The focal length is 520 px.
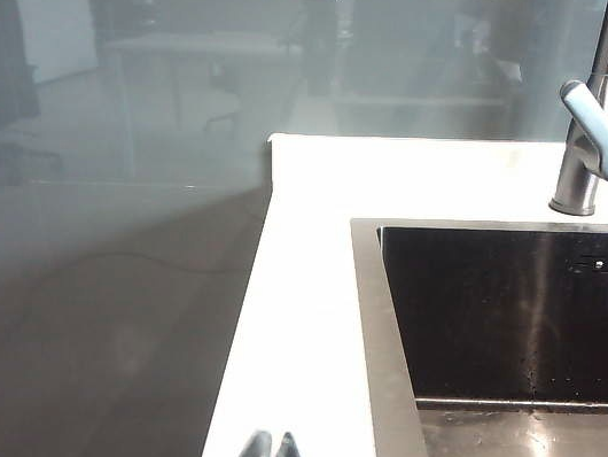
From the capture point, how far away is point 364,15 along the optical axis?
560 mm

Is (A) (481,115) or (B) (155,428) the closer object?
(A) (481,115)

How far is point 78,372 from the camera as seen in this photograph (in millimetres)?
708

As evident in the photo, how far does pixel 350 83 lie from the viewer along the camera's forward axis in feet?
1.922

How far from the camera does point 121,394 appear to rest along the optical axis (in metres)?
0.723

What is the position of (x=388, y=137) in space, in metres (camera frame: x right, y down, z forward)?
(0.098, -0.106, 0.605)

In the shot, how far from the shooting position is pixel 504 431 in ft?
1.717

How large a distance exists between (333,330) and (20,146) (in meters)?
0.456

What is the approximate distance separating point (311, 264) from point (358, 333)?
0.103 metres

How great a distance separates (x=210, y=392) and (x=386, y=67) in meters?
0.486

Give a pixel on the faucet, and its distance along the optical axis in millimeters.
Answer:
(593, 150), 479 millimeters

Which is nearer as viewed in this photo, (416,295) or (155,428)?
(416,295)

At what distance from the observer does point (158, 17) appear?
1.813 ft

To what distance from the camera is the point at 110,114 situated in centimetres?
58.7

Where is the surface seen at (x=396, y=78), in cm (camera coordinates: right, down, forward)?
(10.4, -16.8, 58.6)

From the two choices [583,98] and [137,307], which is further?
[137,307]

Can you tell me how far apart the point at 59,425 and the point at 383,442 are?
653 mm

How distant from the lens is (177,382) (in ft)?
2.360
